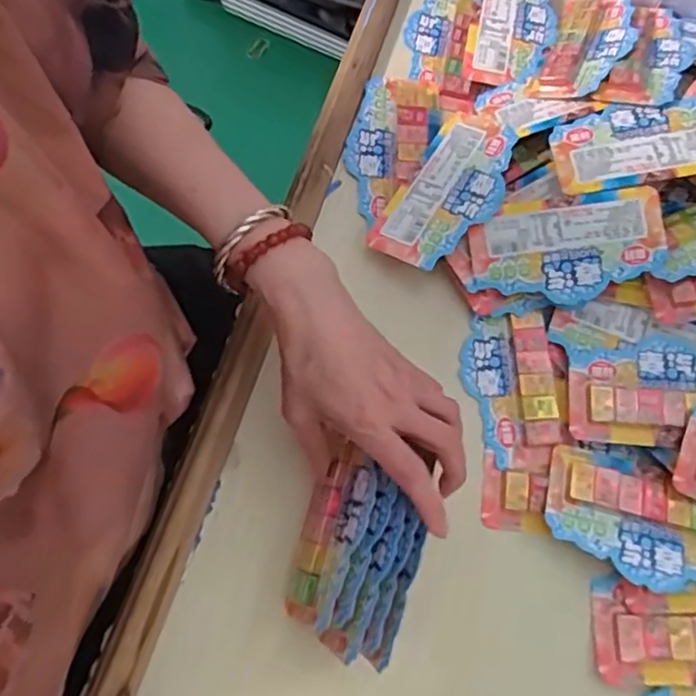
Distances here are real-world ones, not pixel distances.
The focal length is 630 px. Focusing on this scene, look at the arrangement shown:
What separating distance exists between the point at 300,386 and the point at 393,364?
60 mm

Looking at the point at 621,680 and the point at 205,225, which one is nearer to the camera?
the point at 205,225

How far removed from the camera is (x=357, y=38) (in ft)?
1.678

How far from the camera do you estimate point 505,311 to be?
18.91 inches

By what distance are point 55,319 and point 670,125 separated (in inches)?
17.17

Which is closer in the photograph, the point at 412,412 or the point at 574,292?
the point at 412,412

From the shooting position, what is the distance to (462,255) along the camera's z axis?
1.544ft

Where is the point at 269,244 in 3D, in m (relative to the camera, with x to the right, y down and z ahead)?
(-0.044, -0.064, 0.374)

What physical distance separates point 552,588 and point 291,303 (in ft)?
0.896

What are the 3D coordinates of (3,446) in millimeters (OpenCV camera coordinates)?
(-122, 32, 256)

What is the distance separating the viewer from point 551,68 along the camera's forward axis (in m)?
0.492

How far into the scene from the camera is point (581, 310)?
1.560 ft

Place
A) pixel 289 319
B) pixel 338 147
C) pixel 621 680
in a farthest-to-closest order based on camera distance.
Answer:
pixel 338 147, pixel 621 680, pixel 289 319

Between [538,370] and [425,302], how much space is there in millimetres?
108

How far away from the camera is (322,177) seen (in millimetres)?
502

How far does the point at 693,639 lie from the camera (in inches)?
16.96

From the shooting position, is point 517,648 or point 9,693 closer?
point 9,693

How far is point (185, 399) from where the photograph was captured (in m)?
0.387

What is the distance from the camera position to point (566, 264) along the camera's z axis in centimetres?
45.6

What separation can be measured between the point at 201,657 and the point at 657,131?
0.487m

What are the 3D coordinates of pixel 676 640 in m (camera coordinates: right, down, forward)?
(0.220, 0.189, 0.432)

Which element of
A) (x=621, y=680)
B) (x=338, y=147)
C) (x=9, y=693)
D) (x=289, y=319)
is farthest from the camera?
(x=338, y=147)

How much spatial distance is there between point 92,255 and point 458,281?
0.917 ft
